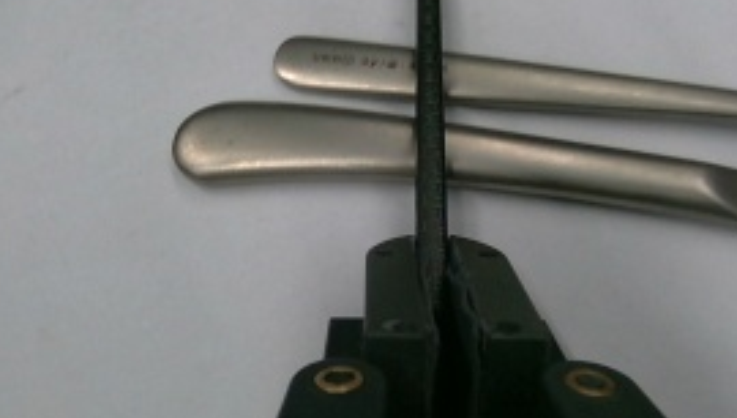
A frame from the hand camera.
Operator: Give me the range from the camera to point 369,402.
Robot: The depth is 6.4 centimetres.
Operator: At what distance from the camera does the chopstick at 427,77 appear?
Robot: Depth: 12.2 centimetres.
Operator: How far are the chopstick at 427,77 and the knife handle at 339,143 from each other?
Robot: The distance is about 2.2 centimetres.
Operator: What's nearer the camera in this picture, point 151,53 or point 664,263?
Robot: Point 664,263, it seems.
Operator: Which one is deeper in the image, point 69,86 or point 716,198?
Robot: Point 69,86 lies farther out.
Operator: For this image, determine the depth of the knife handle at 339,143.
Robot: 12.2 centimetres, roughly.
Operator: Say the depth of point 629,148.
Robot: 12.2 centimetres, roughly.
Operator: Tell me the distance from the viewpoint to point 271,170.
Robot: It's roughly 12.1 centimetres from the lens.
